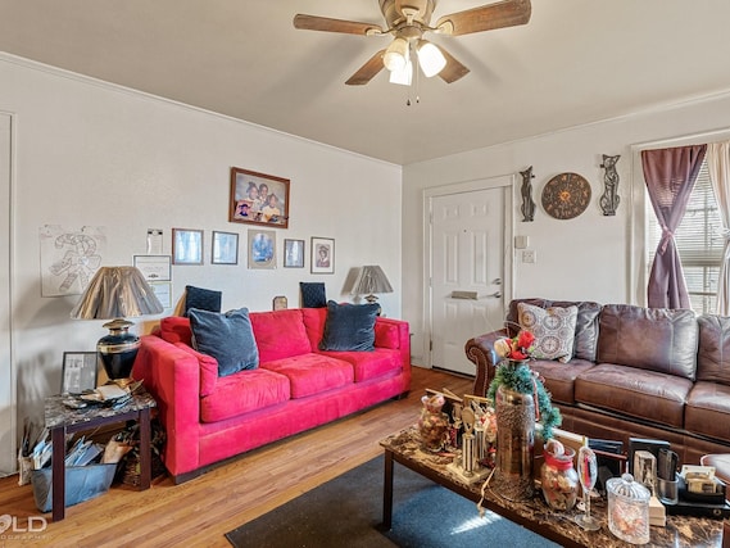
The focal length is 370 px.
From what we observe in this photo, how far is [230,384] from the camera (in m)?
2.33

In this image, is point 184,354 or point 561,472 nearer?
point 561,472

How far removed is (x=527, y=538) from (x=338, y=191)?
330 centimetres

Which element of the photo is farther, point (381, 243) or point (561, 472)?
point (381, 243)

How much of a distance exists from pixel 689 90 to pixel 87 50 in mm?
3917

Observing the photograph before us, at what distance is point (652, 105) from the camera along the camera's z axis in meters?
2.86

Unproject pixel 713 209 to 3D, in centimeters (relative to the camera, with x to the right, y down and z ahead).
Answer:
(259, -48, 275)

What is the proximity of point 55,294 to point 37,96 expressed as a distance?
123cm

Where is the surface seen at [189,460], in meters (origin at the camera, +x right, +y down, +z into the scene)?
(-0.99, 1.04, 2.12)

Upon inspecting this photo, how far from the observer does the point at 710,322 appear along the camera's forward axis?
2.52m

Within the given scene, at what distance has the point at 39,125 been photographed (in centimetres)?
235

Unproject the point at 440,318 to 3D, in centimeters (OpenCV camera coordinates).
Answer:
(88, 52, 433)

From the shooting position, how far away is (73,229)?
8.13ft

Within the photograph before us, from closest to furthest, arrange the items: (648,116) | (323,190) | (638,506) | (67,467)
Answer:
1. (638,506)
2. (67,467)
3. (648,116)
4. (323,190)

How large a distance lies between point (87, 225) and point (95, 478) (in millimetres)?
1565

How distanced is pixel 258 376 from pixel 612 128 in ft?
11.3

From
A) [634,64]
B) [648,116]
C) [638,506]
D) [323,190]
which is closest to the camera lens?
[638,506]

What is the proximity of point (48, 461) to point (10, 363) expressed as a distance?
714 mm

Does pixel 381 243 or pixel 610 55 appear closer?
pixel 610 55

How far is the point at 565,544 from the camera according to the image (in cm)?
117

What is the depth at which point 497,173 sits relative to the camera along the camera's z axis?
384 cm

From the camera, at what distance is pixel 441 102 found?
2821 millimetres

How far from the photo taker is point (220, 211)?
3.17 metres
